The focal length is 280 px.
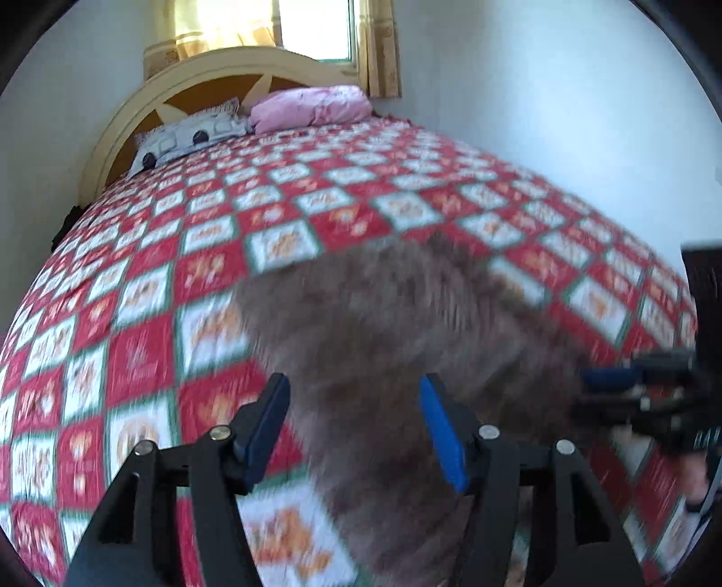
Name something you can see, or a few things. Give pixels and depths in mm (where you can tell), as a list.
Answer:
- red-and-white checked quilt (149, 289): 272 mm
- headboard (216, 72)

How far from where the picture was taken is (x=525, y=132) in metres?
1.166

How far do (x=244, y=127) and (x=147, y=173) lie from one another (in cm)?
49.3

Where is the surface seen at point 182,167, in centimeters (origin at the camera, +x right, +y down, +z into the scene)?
(-59.9, -49.7, 75.0)

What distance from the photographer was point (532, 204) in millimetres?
439

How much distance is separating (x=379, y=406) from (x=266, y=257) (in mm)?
224

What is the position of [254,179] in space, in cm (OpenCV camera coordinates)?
(-21.5, -28.3, 53.4)

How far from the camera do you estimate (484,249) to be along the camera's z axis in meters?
0.312

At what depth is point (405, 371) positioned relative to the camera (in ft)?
0.587

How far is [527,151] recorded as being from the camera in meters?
1.224

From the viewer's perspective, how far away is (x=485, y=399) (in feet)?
0.516

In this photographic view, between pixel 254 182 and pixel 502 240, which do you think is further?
pixel 254 182

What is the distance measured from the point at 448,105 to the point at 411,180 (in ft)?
6.014

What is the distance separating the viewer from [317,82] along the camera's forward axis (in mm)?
1196

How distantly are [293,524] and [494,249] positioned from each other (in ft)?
1.152

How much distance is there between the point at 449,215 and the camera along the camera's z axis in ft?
1.251

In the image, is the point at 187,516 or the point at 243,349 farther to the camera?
the point at 243,349

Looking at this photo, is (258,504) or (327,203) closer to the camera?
(258,504)
